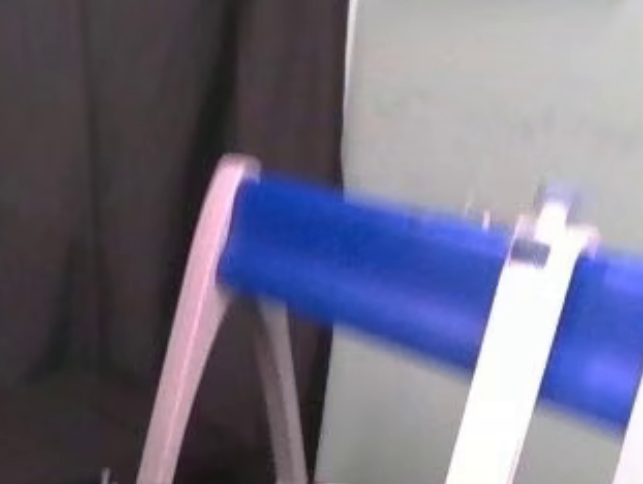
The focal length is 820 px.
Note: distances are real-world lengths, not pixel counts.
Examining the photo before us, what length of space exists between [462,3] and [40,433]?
0.59 metres

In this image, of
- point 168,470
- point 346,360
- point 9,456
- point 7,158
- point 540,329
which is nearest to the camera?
point 540,329

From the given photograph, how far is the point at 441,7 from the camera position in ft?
2.84

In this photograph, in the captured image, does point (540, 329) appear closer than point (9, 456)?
Yes

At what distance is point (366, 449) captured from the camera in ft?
3.43

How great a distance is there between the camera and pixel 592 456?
0.82 m

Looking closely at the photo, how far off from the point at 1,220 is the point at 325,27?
0.40 metres

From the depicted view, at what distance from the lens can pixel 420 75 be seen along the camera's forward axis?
89.5 centimetres

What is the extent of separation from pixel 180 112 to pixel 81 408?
31.7 centimetres

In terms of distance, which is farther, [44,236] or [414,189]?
[414,189]

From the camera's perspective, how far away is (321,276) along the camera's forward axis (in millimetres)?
449

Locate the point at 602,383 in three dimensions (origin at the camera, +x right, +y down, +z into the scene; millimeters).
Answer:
(115, 59, 341)

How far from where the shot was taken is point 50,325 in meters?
0.83

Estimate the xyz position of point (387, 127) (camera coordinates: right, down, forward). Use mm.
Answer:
(73, -129, 935)

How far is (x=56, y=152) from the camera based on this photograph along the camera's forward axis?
782mm

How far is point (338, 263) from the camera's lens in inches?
17.39

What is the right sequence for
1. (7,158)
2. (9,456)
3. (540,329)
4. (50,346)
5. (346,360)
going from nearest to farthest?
(540,329) < (9,456) < (7,158) < (50,346) < (346,360)

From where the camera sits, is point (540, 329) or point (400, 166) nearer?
point (540, 329)

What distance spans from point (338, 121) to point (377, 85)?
0.06m

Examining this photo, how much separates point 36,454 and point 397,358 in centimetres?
45.1

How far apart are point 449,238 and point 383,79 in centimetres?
56.0

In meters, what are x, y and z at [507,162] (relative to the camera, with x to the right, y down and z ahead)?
(0.186, -0.080, 0.838)

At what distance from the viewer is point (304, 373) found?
1.04 m
